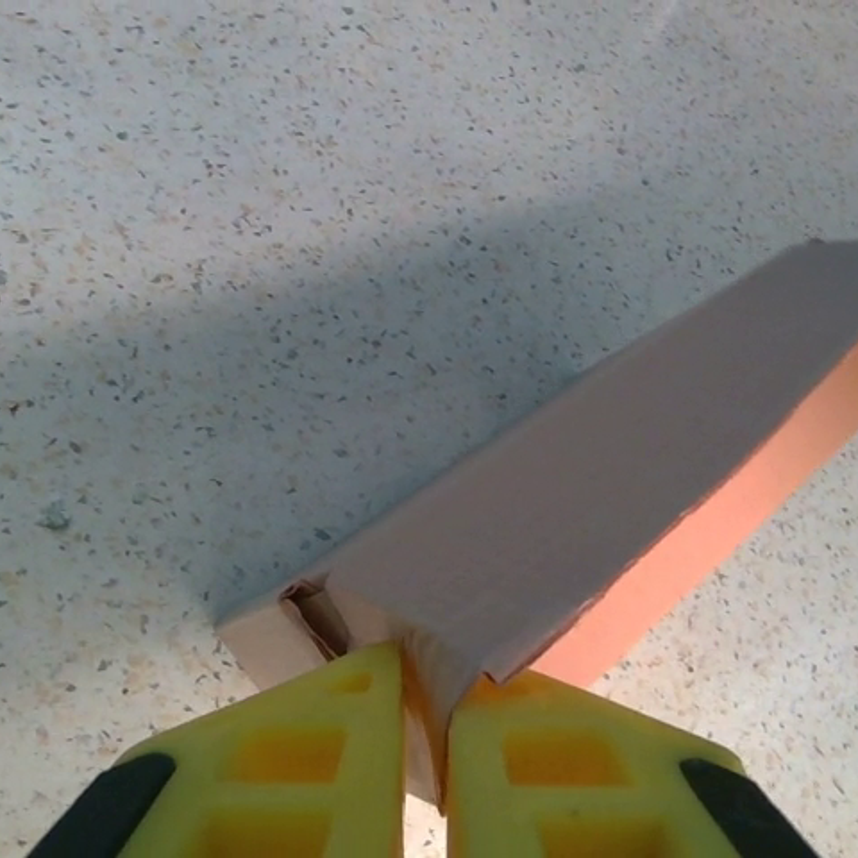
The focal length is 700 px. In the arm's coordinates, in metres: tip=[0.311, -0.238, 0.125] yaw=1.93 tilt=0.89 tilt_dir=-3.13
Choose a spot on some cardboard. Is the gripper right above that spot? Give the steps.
Cardboard: at (631, 465)
Where the gripper would land: (267, 680)
Offset right in the image ≈ 0.033 m
Offset up in the image ≈ 0.033 m
Image right, in the arm's axes = (cos(yaw), sin(yaw)) = (cos(1.93), sin(1.93)) = (-0.352, 0.936)
Image up, in the arm's axes = (-sin(yaw), cos(yaw)) = (-0.936, -0.352)
Move = offset right * image right + offset up * image up = 0.033 * (-0.352, 0.936) + 0.033 * (-0.936, -0.352) = (-0.043, 0.019) m
Target = tip + move = (0.311, -0.238) + (-0.043, 0.019) = (0.268, -0.219) m
Length of the move = sqrt((-0.043)^2 + 0.019^2) = 0.047 m
Lined up (within 0.02 m)? 0.047 >= 0.02, so no
